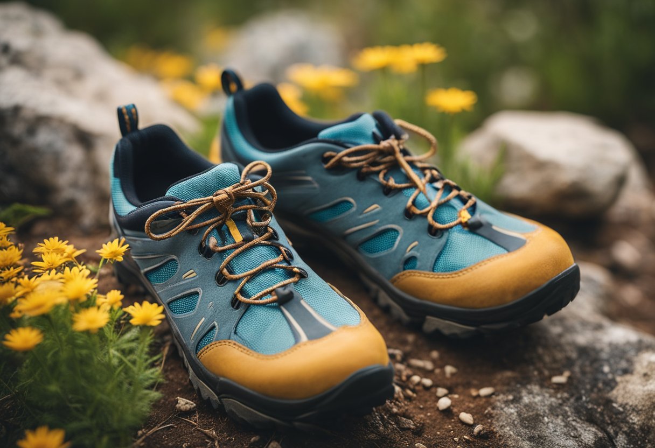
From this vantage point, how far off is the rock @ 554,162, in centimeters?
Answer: approximately 66.6 cm
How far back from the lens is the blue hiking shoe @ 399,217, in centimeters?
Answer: approximately 47.4 cm
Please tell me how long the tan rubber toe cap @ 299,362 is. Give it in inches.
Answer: approximately 3.8 in
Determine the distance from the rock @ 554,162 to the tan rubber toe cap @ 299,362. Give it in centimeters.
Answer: approximately 40.0 cm
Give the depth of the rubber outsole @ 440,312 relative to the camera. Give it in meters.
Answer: approximately 0.453 m
